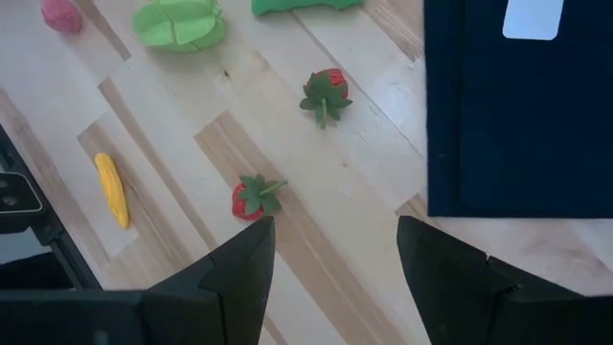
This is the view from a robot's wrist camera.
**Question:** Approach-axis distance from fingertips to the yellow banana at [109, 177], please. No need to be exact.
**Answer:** Around 15 cm.

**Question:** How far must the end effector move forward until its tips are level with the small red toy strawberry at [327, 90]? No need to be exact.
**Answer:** Around 14 cm.

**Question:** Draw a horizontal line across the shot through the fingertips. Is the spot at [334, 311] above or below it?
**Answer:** Below.

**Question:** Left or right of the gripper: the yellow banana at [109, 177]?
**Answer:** Left.

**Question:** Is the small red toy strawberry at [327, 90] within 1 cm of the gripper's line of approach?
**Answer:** No.

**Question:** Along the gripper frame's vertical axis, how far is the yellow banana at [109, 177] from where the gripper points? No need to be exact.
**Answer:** 4 cm down.

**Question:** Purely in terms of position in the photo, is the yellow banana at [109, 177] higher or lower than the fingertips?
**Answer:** Higher.

